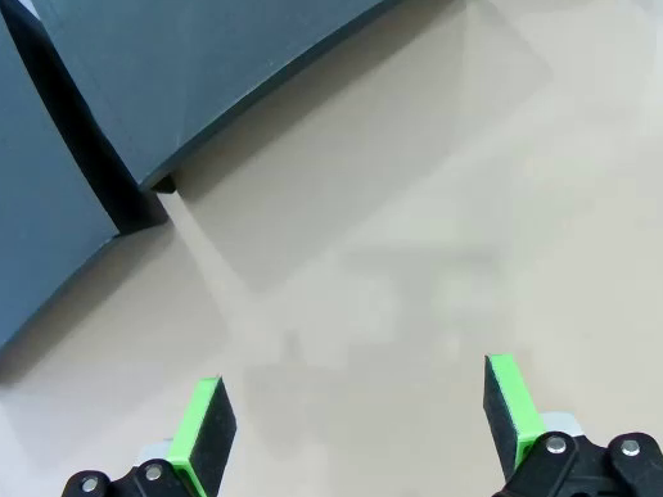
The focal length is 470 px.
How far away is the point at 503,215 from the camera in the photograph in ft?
0.773

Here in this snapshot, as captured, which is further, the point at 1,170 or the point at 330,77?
the point at 330,77

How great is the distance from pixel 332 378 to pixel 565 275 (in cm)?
13.8

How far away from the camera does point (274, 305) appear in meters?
0.256

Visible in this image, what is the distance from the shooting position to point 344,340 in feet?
0.808

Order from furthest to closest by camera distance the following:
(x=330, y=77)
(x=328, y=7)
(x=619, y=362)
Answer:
(x=330, y=77), (x=619, y=362), (x=328, y=7)

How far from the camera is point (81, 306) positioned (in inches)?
11.12

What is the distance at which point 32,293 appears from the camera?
211 mm

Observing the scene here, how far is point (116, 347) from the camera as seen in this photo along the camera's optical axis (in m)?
0.274

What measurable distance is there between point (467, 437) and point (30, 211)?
26.1cm

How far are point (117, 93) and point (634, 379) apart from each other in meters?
0.311

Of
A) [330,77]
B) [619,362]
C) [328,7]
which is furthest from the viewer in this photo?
[330,77]

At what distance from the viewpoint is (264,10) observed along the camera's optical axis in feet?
0.647

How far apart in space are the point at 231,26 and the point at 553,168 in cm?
18.2

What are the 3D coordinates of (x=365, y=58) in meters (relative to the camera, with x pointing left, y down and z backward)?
(-0.019, -0.112, -0.259)

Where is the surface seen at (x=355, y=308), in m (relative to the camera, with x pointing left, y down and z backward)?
(-0.013, 0.032, -0.247)

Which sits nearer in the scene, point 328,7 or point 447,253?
point 328,7

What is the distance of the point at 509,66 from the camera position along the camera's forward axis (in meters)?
0.241

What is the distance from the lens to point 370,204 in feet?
0.821

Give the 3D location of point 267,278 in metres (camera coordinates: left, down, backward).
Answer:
(0.036, 0.016, -0.258)

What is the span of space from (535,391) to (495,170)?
0.121m

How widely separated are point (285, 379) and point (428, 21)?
22.5cm
